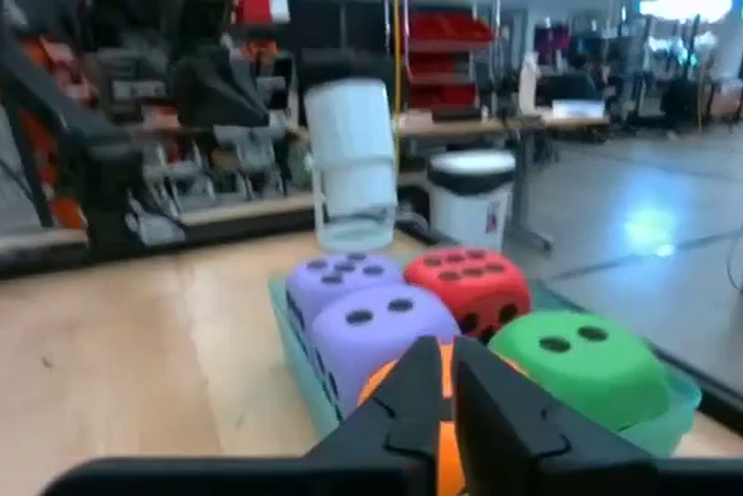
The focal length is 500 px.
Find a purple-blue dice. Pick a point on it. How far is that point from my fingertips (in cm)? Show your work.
Where the fingertips would meet: pixel (444, 366), depth ≈ 10.9 cm
Purple-blue dice: pixel (365, 329), depth ≈ 29.6 cm
Ahead = object depth − fingertip depth = 29.6 − 10.9 = 18.7 cm
Right of the fingertips ≈ -2.8 cm
Down from the fingertips ≈ 1.0 cm
Distance = √(ahead² + right² + down²) = √(18.7² + (-2.8)² + 1.0²) = 18.9 cm
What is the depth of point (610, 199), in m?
4.12
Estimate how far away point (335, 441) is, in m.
0.06
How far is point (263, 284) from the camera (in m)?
0.57
